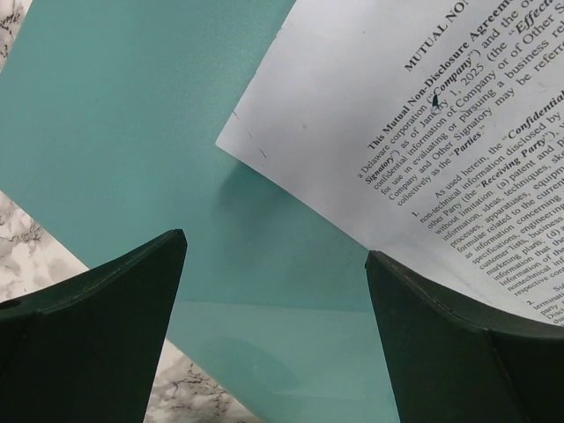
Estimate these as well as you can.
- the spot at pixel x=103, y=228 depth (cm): 20
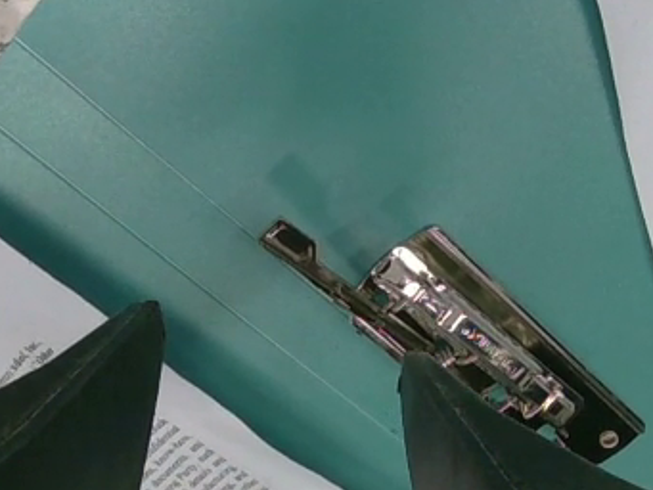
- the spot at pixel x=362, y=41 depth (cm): 18
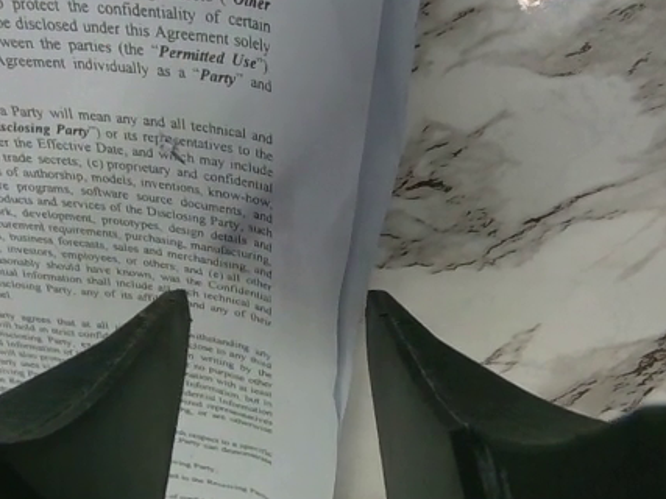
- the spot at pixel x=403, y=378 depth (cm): 10
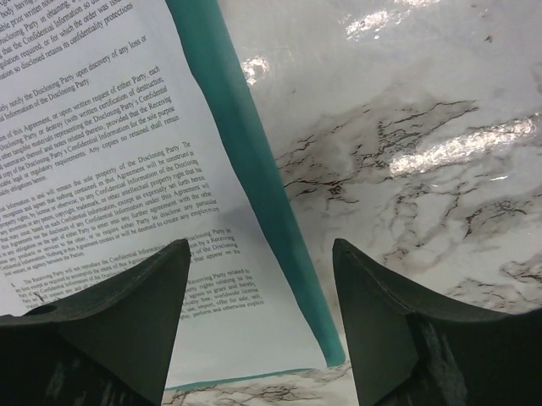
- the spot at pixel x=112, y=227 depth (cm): 18
